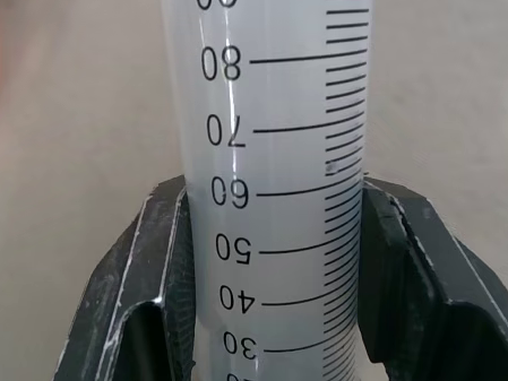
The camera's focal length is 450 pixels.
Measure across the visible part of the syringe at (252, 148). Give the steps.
Physical size ≈ 3.0 cm
Endpoints: (183, 148), (362, 148)
Size in pixels = 362 - 183 = 179 px
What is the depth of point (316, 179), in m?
0.068
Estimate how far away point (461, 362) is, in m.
0.060
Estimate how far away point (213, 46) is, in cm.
6.6
